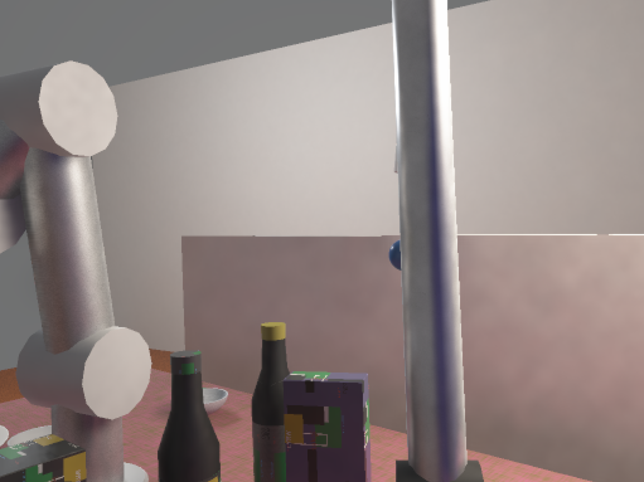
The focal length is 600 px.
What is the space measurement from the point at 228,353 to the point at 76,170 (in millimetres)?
857

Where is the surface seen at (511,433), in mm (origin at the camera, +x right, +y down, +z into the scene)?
(312, 317, 1001)

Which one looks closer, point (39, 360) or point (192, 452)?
point (192, 452)

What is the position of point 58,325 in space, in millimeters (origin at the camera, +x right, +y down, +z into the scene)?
(-310, 99, 715)

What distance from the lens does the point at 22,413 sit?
117.9cm

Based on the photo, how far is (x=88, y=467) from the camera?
73.2 centimetres

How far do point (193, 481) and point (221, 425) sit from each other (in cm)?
50.4

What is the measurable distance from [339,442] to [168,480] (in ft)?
0.620

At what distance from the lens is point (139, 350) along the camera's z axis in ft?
2.515

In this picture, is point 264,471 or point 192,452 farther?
point 264,471

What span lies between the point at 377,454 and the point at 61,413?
453 millimetres

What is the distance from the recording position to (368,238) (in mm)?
1175

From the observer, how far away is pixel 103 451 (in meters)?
0.741

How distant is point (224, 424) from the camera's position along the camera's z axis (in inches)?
42.31

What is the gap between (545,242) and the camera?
0.944 m

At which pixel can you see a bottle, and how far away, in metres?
(270, 427), 0.724 metres

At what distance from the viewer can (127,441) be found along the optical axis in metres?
1.012
